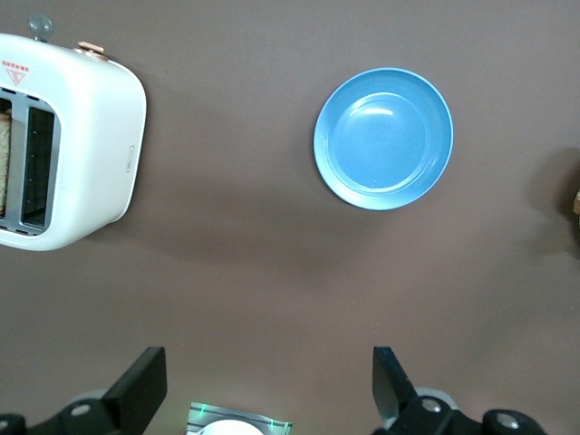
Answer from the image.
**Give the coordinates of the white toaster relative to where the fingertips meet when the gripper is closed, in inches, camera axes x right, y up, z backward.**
[-8.3, 7.1, -7.4]

